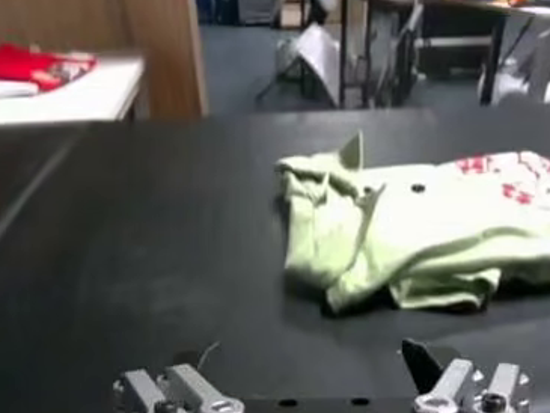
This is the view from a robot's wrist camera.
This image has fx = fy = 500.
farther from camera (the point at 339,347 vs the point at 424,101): the point at 424,101
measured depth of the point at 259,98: 360.2 centimetres
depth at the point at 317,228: 41.5 centimetres
